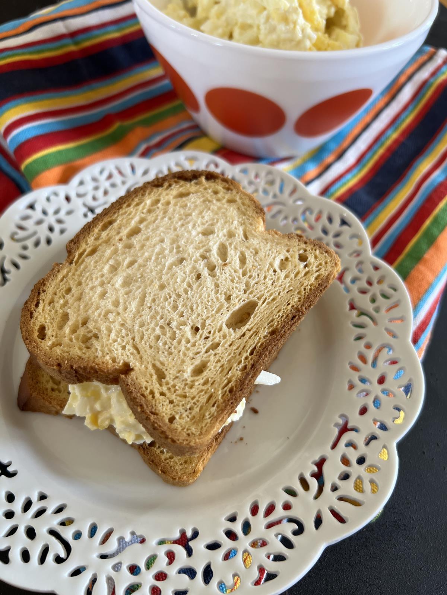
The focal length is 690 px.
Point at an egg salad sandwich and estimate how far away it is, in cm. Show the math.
Pixel: (168, 316)
Endpoints: (64, 413), (264, 223)
Span in the image = √((264 − 64)² + (413 − 223)²) = 276 px
Actual span ≈ 10.8 cm
Distance from the camera = focal length × actual span / span in the image = 690 × 10.8 / 276 = 27.0 cm
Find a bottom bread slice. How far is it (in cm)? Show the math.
Pixel: (151, 454)
Endpoints: (21, 382), (201, 470)
Span in the image = √((201 − 21)² + (470 − 382)²) = 200 px
Actual span ≈ 7.6 cm
Distance from the camera = focal length × actual span / span in the image = 690 × 7.6 / 200 = 26.2 cm
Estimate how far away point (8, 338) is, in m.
0.277
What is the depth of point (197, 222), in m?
0.294
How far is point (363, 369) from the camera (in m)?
0.275
